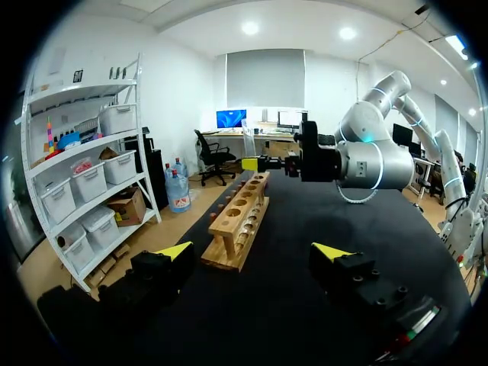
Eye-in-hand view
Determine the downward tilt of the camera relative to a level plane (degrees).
around 22°
